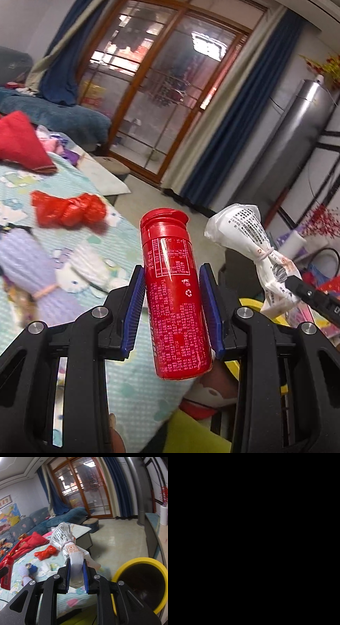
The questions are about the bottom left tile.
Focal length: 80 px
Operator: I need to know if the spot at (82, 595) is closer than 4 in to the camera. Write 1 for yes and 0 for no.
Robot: 0
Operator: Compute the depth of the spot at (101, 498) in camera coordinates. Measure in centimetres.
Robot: Roughly 203.8 cm
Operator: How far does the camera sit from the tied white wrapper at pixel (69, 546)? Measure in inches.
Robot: Roughly 5.6 in
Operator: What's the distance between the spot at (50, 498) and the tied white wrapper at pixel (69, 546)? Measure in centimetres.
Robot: Roughly 269.1 cm
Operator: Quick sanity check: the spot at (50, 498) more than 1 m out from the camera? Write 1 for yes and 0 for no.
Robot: 1
